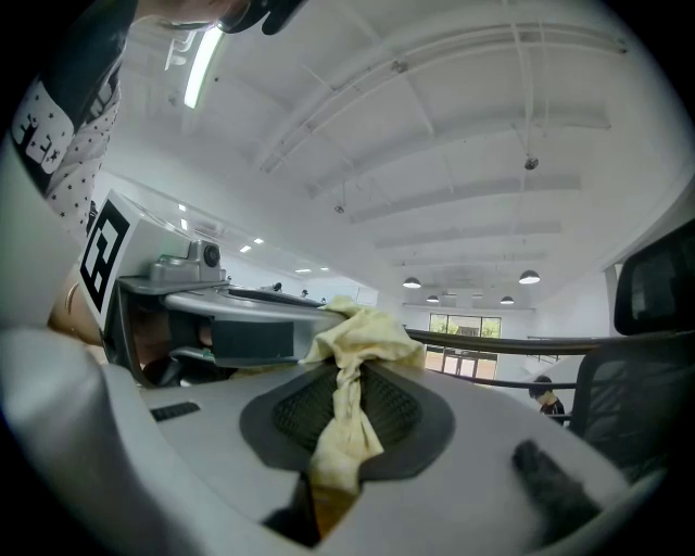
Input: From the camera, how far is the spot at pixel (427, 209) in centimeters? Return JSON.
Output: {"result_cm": 351}
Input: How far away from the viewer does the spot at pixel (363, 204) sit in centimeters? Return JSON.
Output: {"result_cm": 389}
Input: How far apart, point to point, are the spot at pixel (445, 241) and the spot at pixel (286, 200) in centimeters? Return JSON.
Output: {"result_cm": 436}
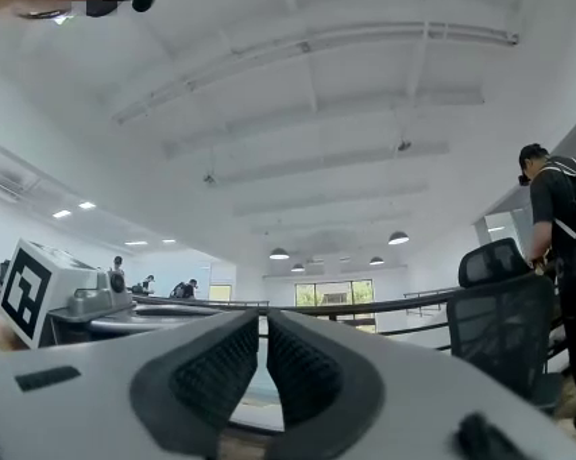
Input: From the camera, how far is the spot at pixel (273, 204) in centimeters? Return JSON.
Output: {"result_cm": 569}
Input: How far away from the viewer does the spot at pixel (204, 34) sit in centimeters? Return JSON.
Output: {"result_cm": 145}
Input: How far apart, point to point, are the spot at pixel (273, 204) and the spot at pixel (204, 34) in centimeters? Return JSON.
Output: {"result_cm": 446}
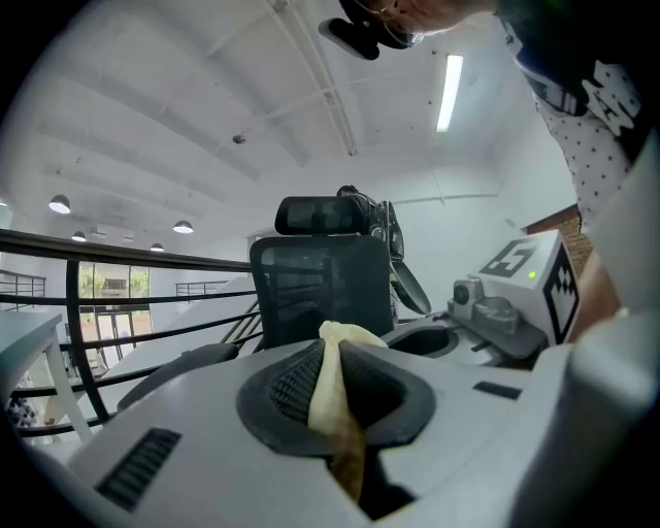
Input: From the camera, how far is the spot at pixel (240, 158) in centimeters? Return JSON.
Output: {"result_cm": 294}
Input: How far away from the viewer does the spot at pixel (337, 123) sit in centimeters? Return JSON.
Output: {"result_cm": 210}
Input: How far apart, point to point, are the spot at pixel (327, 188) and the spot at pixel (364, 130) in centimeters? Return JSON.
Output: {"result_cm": 135}
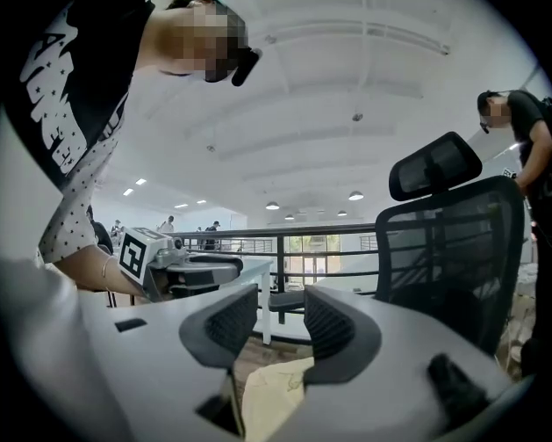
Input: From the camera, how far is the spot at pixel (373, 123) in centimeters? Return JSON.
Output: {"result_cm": 244}
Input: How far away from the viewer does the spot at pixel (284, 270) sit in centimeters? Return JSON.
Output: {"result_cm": 117}
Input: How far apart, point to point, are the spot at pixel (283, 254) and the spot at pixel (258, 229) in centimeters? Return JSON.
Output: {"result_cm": 33}
